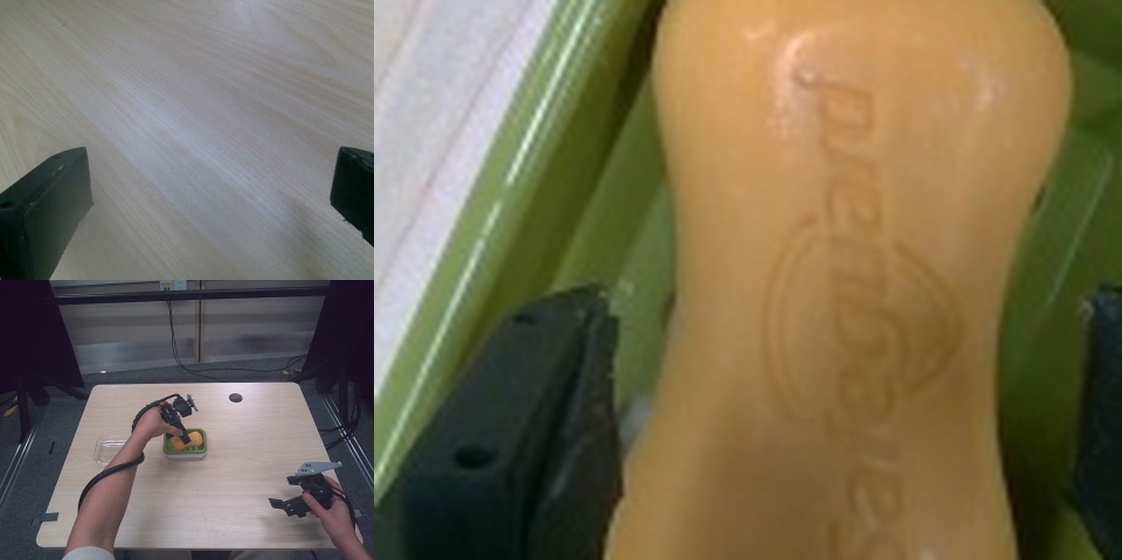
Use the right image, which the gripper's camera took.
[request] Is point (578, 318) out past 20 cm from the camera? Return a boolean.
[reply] false
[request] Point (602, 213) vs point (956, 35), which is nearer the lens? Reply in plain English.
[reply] From the camera's viewpoint, the closer of point (602, 213) and point (956, 35) is point (956, 35).
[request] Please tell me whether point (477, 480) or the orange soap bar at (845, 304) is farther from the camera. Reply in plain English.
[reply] Between point (477, 480) and the orange soap bar at (845, 304), the object deeper in the scene is the orange soap bar at (845, 304).
